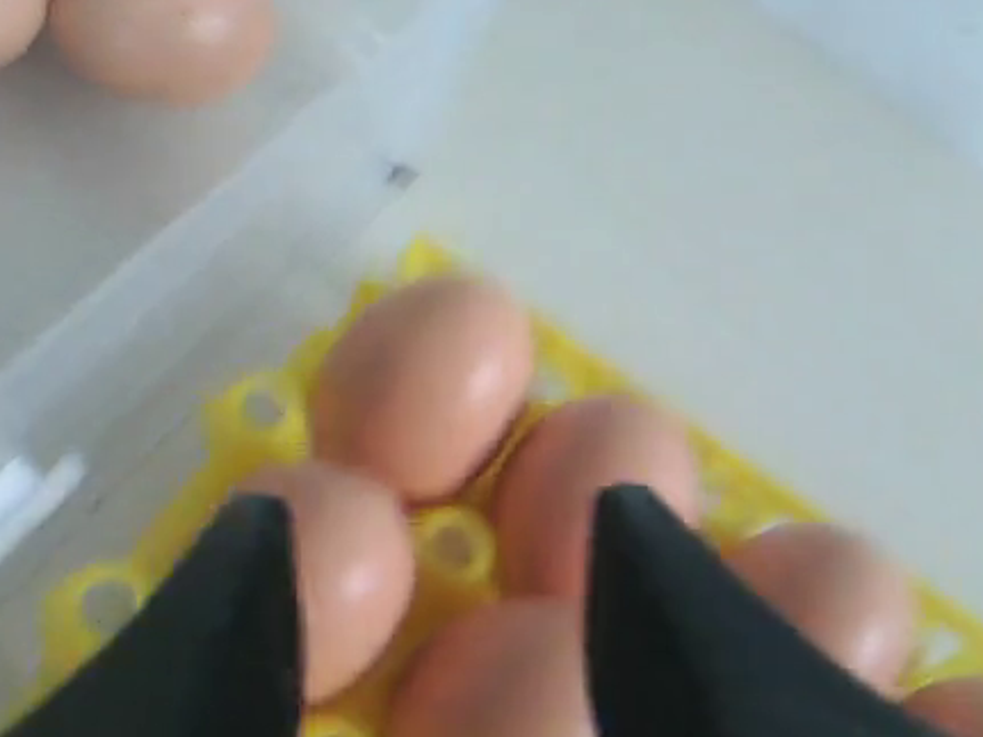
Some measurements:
The camera sees the tray at (258, 418) at a depth of 23.1 cm.
Seen from the gripper's frame, the fingertips reach the egg at (500, 726) by moving 1.2 cm to the right, 6.6 cm down and 4.9 cm forward.
To bring the tool in line with the tray at (258, 418), nudge it left.
